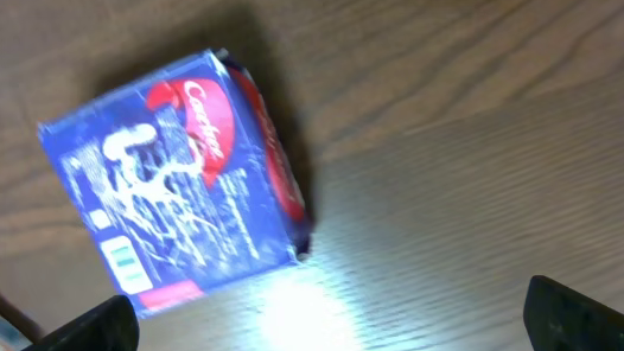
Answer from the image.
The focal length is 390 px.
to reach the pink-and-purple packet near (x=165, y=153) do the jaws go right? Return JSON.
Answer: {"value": false}
